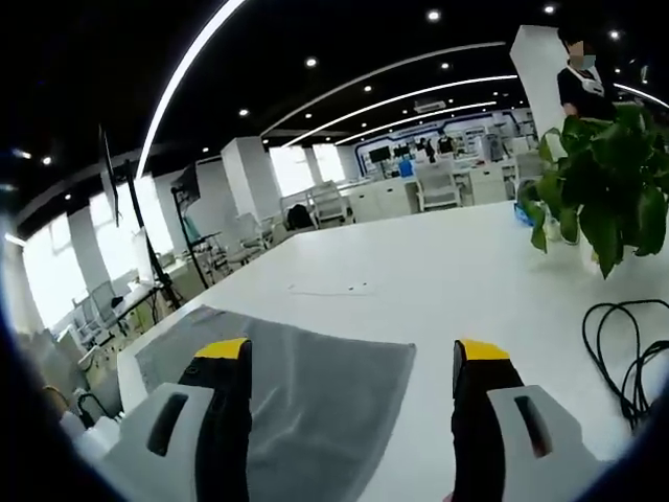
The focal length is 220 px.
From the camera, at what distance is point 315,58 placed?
8.055 feet

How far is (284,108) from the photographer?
147.25 inches

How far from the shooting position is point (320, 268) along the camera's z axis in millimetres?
684

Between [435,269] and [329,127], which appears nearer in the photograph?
[435,269]

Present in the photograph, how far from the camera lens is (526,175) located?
1.751m

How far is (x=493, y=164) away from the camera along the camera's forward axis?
197.7 cm

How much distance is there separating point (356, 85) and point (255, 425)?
486.5cm

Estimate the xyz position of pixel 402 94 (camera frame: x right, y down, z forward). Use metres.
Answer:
(1.303, -3.448, 4.140)

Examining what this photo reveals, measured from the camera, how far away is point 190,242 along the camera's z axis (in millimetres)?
1709

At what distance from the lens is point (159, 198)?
11.099ft

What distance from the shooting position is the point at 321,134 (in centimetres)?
540.6

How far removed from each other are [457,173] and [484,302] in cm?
241.0

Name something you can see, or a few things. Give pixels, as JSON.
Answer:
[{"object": "potted plant", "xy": [606, 199]}]

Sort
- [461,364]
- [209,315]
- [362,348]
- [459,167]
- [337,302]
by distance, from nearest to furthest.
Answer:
[461,364] → [362,348] → [337,302] → [209,315] → [459,167]

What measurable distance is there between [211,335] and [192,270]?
2060 mm

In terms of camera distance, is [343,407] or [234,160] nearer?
[343,407]

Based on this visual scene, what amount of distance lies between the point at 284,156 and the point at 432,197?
14.032 ft

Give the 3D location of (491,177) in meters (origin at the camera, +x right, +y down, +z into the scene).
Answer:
(1.639, -0.757, 2.027)
